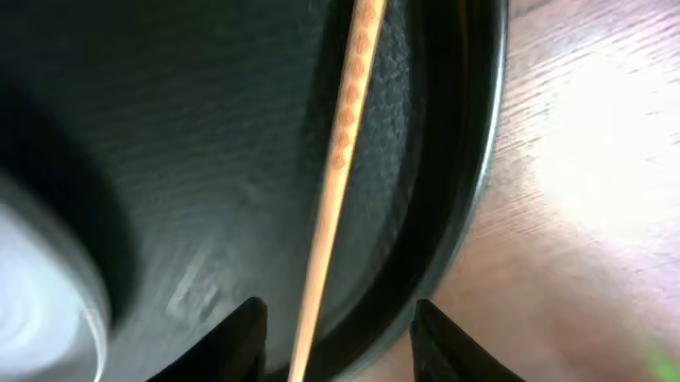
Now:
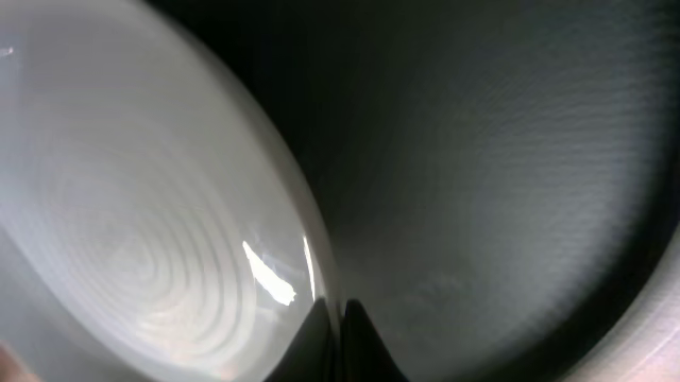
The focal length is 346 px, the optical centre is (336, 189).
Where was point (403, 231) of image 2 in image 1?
[169, 134]
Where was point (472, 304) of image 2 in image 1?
[311, 194]
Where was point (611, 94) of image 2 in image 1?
out of view
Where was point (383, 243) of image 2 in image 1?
[157, 161]
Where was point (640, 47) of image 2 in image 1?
out of view
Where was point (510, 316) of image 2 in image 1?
[364, 191]
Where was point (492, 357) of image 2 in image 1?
[375, 250]
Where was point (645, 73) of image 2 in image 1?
out of view
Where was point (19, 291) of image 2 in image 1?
out of view
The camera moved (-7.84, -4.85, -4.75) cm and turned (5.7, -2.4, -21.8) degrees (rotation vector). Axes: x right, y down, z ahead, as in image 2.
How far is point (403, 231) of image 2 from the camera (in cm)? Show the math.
In image 1: (169, 134)
Lens distortion: small
Corrected for the turn = (169, 134) rotated by (-5.7, 2.4, 21.8) degrees = (214, 116)
Parallax in x = 214 - 403 = -189 px
Pixels from centre = 214 - 336 = -122 px
Depth = (focal length * move right - pixels from centre * move ahead) / parallax = (346 * (-7.84) - (-122) * (-4.75)) / (-189) = (-2712.64 - 579.5) / (-189) = -3292.14 / (-189) = 17.4 cm
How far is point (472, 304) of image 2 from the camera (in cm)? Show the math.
In image 1: (311, 194)
Lens distortion: small
Corrected for the turn = (311, 194) rotated by (-5.7, 2.4, 21.8) degrees = (319, 221)
Parallax in x = 319 - 472 = -153 px
Pixels from centre = 319 - 336 = -17 px
Depth = (focal length * move right - pixels from centre * move ahead) / parallax = (346 * (-7.84) - (-17) * (-4.75)) / (-153) = (-2712.64 - 80.75) / (-153) = -2793.39 / (-153) = 18.3 cm
